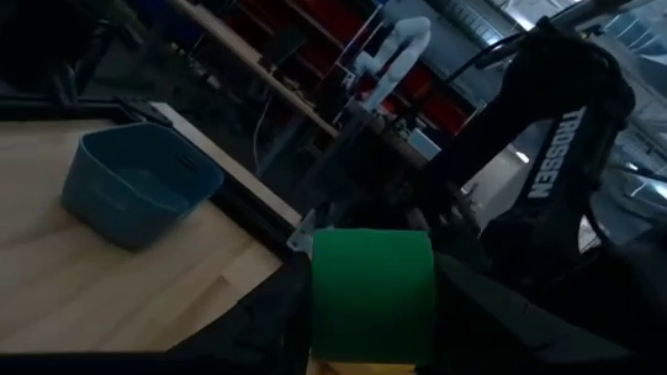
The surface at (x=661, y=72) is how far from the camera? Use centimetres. 293.7 cm
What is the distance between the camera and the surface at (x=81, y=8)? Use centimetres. 178.8 cm
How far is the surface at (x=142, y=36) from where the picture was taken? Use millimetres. 3048 mm
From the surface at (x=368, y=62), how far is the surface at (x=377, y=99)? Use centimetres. 24.8 cm
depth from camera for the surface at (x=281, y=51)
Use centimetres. 267.9 cm
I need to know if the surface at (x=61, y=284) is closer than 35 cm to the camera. yes
